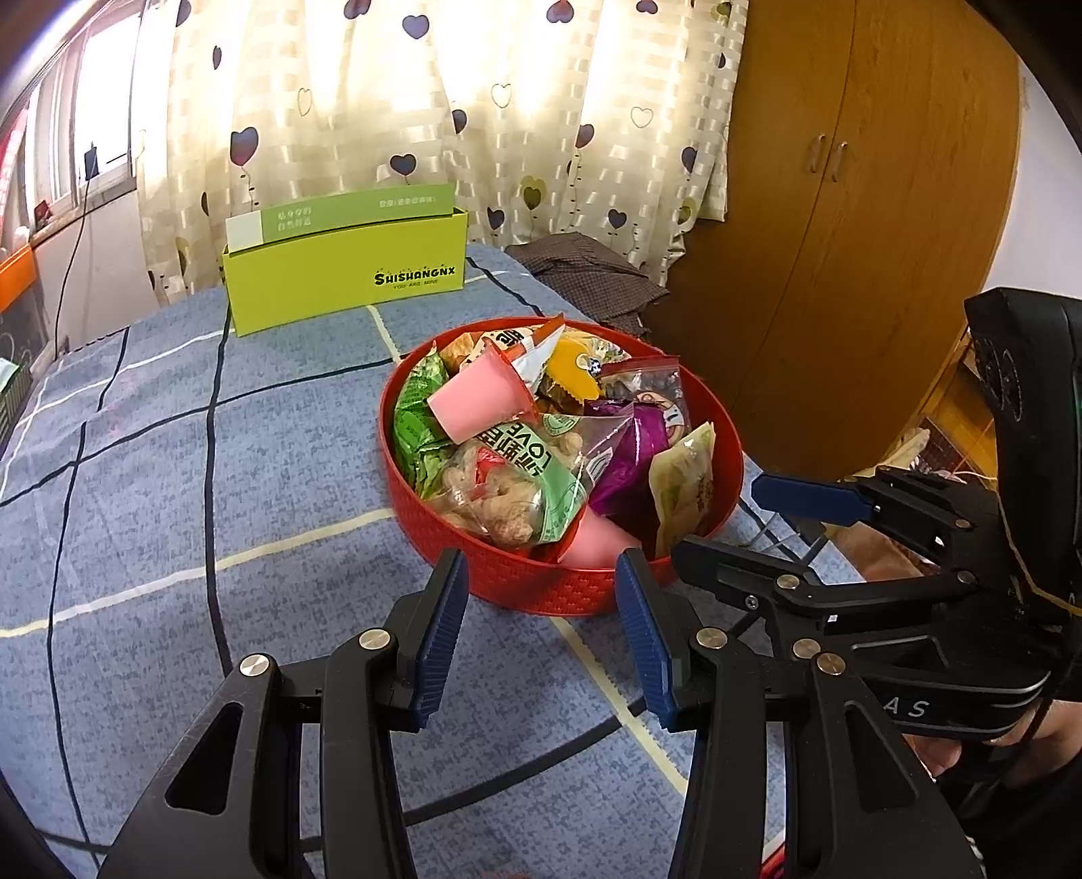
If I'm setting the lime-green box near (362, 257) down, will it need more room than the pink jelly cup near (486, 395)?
yes

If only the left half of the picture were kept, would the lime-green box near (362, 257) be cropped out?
no

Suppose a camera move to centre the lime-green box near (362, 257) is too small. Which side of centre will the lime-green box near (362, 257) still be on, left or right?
left

